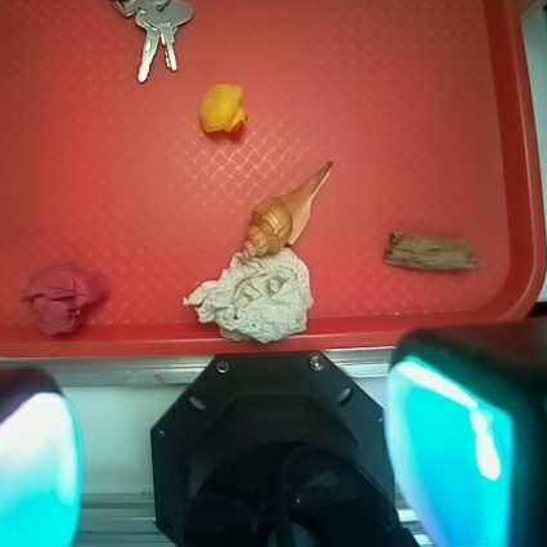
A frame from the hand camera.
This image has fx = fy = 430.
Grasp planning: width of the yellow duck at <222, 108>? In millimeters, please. Roughly 28 millimeters.
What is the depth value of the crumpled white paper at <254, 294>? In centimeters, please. Depth: 24.6 centimeters.
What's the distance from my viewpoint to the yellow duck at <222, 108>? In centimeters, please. 26.8 centimeters, roughly.
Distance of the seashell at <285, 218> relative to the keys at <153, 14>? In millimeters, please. approx 166 millimeters
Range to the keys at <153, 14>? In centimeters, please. The camera is 28.6 centimeters from the keys at <153, 14>.
